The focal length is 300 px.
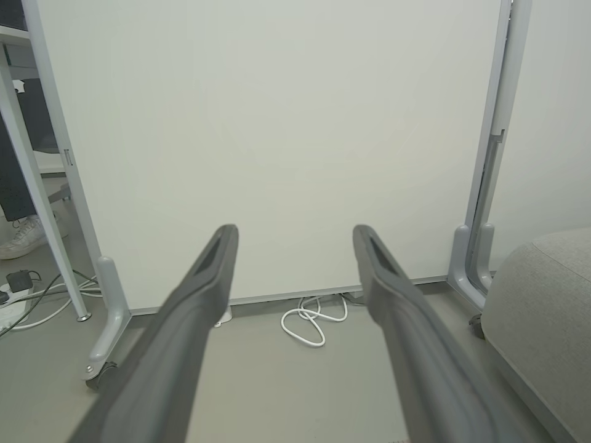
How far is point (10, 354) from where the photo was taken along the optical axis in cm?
79.5

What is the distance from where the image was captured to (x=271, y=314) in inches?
35.05

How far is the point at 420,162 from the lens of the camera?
74.3 centimetres

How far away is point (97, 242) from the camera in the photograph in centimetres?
74.3

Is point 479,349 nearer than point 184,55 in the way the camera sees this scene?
No

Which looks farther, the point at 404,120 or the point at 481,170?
the point at 481,170

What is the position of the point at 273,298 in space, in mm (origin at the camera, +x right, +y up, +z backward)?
(-60, -216, -856)

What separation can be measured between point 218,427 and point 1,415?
0.483 meters

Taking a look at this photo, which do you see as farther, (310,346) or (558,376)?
(310,346)

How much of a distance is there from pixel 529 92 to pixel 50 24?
1.062 meters

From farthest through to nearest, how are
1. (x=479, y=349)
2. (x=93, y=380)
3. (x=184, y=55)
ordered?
(x=479, y=349), (x=93, y=380), (x=184, y=55)

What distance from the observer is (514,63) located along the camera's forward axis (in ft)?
2.187

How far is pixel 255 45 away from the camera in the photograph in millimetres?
606

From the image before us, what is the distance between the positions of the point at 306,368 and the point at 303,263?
256 millimetres

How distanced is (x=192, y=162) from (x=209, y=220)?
147 mm

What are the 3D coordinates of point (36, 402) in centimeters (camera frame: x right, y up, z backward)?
(-57.6, -40.3, -66.2)

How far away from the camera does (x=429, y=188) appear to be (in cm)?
77.5

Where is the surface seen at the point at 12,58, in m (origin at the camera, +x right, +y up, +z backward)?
(-0.691, 0.399, -0.702)

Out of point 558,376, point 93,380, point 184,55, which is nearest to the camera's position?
point 558,376

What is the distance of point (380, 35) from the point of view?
61.9cm

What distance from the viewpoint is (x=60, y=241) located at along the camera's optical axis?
2.808 ft

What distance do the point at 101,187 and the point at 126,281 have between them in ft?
0.836

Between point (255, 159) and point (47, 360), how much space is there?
74.9 centimetres
